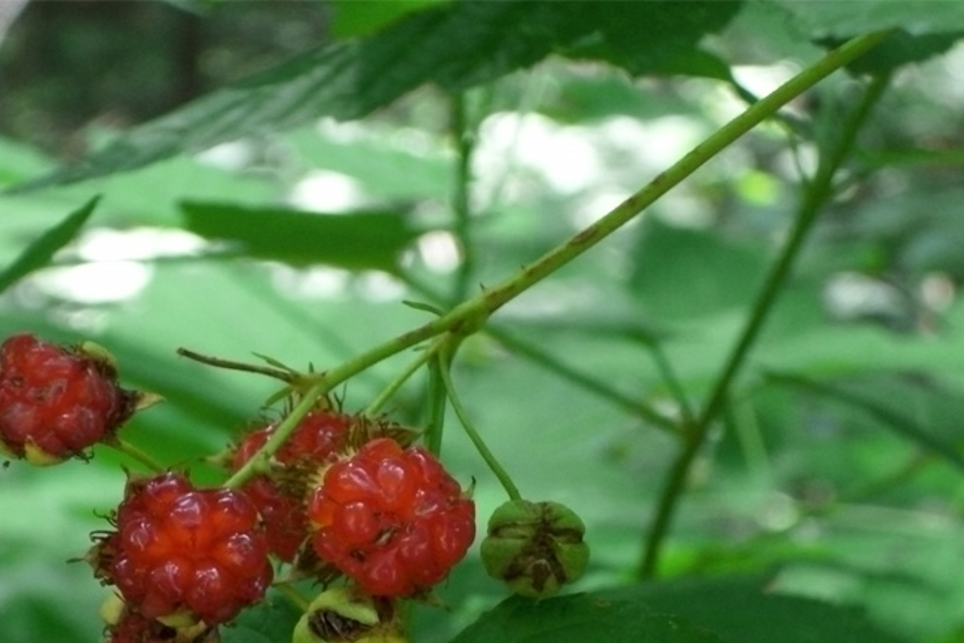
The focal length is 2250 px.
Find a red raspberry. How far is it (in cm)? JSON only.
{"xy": [184, 550], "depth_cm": 17.7}
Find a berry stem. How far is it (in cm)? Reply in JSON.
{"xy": [565, 248], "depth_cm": 18.4}
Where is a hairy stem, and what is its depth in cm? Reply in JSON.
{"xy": [753, 327], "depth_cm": 28.5}
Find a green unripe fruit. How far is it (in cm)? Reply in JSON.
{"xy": [349, 642], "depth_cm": 17.8}
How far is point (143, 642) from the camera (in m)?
0.185
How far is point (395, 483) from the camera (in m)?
0.179
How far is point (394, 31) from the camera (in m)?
0.242
